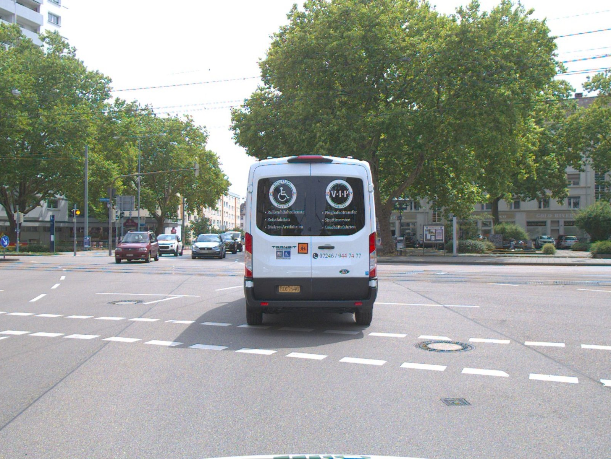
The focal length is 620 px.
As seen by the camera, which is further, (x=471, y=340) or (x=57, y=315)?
(x=57, y=315)

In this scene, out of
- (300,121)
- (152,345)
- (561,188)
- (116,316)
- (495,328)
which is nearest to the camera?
(152,345)

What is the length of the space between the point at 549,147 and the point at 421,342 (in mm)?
64777

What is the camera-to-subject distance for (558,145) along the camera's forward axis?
6740 cm

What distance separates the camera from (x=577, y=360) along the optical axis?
7.21 metres

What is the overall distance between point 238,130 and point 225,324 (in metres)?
34.5

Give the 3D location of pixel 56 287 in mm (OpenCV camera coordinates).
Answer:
(-6972, 1542, 17094)

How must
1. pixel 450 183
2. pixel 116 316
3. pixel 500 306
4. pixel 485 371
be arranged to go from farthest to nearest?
pixel 450 183, pixel 500 306, pixel 116 316, pixel 485 371

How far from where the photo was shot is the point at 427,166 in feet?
173

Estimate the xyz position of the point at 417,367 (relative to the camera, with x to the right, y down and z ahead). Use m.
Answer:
(1.23, 1.45, 6.82)

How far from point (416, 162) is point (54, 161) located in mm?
37421

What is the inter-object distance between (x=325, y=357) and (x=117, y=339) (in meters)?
3.13

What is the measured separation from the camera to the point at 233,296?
1413 centimetres

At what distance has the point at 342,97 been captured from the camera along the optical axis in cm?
4705

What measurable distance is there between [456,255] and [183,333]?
31.6 metres

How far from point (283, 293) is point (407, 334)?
1906mm

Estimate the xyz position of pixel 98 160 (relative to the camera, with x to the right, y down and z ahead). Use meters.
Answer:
(-19.69, -6.29, 58.24)

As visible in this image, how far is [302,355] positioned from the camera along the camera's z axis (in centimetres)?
747

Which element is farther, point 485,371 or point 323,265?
point 323,265

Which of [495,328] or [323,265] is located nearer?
[323,265]

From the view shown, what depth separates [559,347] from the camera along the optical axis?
7893 mm

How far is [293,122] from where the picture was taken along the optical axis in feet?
129

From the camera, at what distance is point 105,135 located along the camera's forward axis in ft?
214
